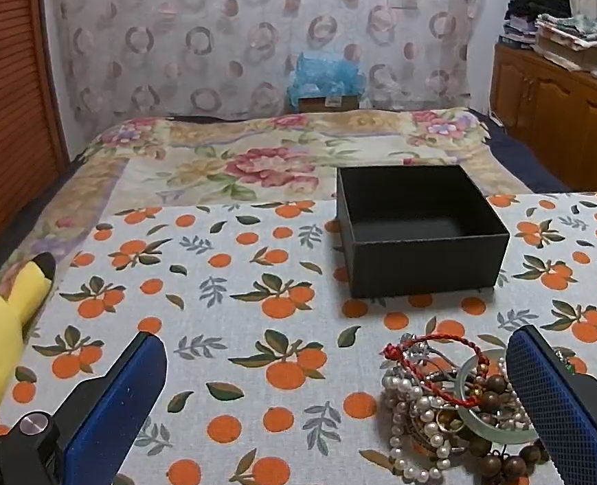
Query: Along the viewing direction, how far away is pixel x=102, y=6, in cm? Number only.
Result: 175.4
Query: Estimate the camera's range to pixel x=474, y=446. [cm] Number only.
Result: 21.4
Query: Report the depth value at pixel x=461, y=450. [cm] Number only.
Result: 21.5
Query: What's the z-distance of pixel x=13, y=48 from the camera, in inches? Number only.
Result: 34.8
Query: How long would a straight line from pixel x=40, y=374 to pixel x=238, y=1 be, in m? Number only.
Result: 2.031
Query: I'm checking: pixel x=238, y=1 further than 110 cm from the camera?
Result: Yes.
